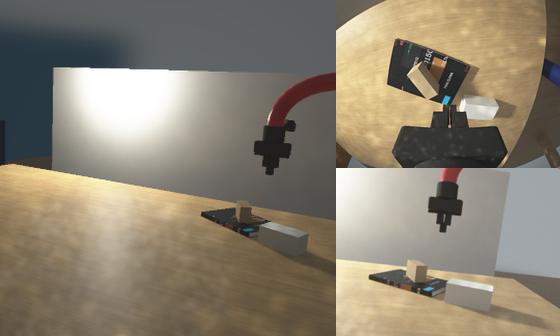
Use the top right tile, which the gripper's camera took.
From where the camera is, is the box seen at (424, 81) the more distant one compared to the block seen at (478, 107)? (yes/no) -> No
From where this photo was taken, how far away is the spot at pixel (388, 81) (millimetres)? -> It's 306 mm away.
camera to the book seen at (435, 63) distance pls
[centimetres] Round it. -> About 28 cm.
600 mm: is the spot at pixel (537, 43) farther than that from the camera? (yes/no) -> No
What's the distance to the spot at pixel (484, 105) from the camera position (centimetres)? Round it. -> Depth: 31 cm.
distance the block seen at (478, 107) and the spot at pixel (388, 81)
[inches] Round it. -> Looks like 11 in.
